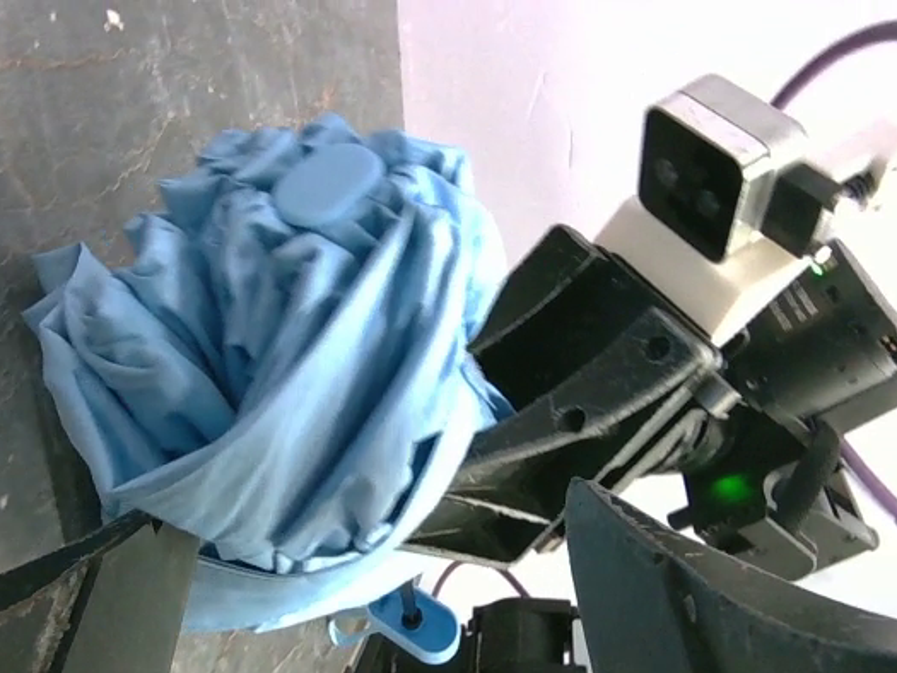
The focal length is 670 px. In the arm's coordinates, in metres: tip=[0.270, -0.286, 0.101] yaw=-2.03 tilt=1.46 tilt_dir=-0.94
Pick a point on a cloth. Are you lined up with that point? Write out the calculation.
Cloth: pixel (267, 385)
Going straight down, the gripper lands at: (19, 507)
Offset right in the image ~ -0.048 m (as if seen from straight overhead; perspective puts the point's pixel right of the landing spot)
Offset up in the image ~ 0.015 m
Image right, in the arm's axes = (cos(yaw), sin(yaw)) = (cos(-2.03), sin(-2.03)) = (-0.443, -0.896)
Image up, in the arm's axes = (-sin(yaw), cos(yaw)) = (0.896, -0.443)
Move = offset right * image right + offset up * image up = -0.048 * (-0.443, -0.896) + 0.015 * (0.896, -0.443) = (0.035, 0.036) m
Target = tip + move = (0.270, -0.286) + (0.035, 0.036) = (0.305, -0.250) m
Length of the move = sqrt(0.035**2 + 0.036**2) = 0.050 m
Lined up (within 0.02 m)? 0.050 >= 0.02, so no
